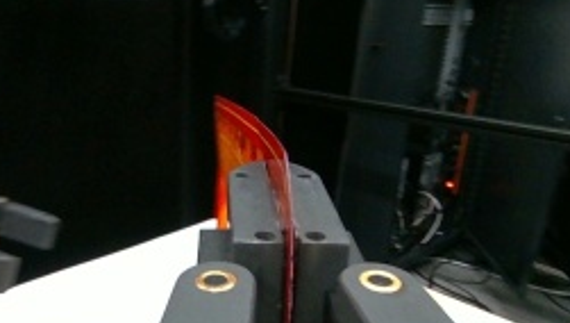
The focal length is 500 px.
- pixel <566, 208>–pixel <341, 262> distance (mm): 2108
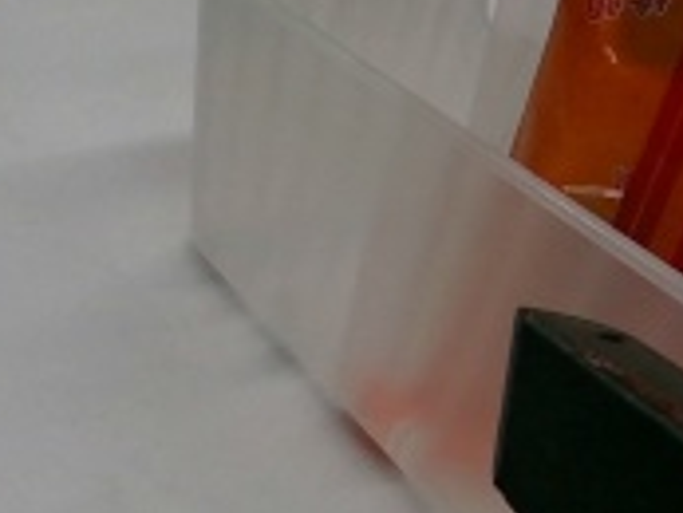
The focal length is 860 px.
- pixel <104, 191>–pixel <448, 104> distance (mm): 126
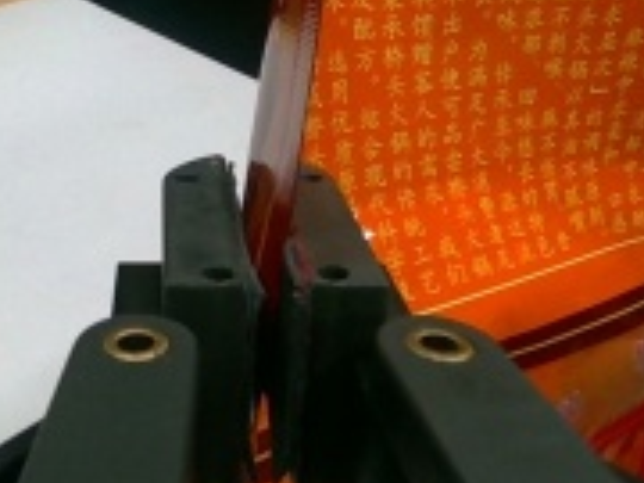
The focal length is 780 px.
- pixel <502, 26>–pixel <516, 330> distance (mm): 66
